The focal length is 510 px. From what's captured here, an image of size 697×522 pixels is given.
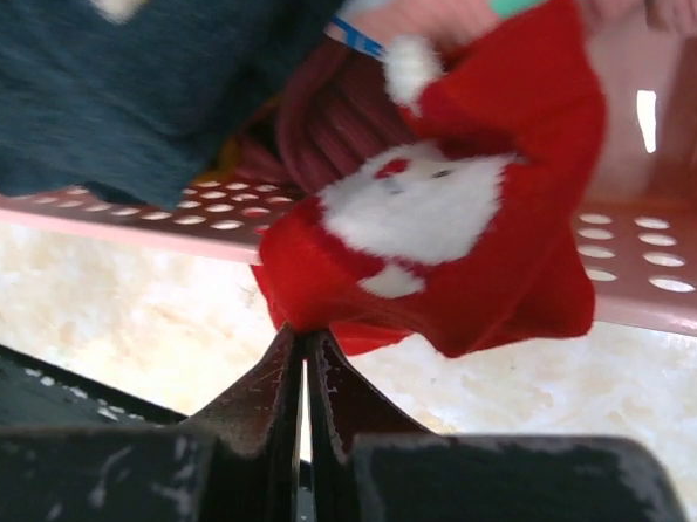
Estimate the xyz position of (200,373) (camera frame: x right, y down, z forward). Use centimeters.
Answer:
(-8.4, 6.4, 28.4)

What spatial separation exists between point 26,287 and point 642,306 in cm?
35.7

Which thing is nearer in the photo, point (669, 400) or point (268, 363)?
point (268, 363)

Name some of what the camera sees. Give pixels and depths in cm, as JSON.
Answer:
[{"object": "red Santa sock", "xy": [455, 233], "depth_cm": 10.5}]

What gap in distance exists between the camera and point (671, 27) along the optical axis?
101 millimetres

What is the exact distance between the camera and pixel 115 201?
0.555 feet

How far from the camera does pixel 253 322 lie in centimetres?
25.7

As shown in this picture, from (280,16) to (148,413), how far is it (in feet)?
0.904

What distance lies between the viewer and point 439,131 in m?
0.122

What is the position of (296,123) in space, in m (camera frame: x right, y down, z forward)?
(-0.017, -0.044, 0.161)

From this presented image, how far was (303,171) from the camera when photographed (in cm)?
16.3

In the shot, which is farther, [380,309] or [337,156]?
[337,156]

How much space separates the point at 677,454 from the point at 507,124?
0.522 ft

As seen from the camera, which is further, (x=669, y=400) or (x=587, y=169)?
(x=669, y=400)

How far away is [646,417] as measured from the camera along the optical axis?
19.3 cm

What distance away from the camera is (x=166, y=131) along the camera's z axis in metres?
0.110

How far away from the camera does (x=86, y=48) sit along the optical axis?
0.317ft

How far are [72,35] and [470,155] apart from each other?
88 mm
